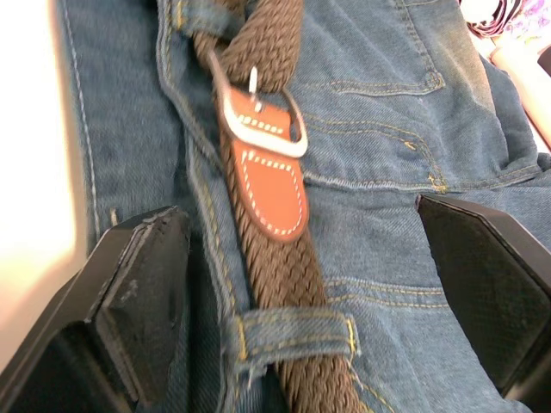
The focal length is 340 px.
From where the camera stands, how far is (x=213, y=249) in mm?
105

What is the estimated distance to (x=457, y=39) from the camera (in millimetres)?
321

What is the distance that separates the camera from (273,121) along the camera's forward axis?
13.7 centimetres

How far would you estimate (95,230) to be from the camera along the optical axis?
10.1cm

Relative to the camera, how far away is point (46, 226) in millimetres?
105

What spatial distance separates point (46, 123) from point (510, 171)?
0.330 m

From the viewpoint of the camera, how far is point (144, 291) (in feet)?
0.214

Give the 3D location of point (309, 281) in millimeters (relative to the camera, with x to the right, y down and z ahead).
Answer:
(11, 27, 119)

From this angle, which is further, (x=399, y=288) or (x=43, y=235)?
(x=399, y=288)

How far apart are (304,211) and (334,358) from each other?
0.172 ft

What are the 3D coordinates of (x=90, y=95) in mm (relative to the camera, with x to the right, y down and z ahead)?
(-65, -38, 117)

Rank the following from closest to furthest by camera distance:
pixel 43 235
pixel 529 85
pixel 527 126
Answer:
pixel 43 235
pixel 527 126
pixel 529 85

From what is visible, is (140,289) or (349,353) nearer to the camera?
(140,289)

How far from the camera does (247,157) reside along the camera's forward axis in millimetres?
121

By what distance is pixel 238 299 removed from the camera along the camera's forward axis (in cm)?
10.1

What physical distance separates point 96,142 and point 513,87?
1.540ft

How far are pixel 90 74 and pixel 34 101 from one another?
0.022 metres

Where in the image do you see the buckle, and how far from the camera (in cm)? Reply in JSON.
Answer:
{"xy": [259, 120], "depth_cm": 13.1}
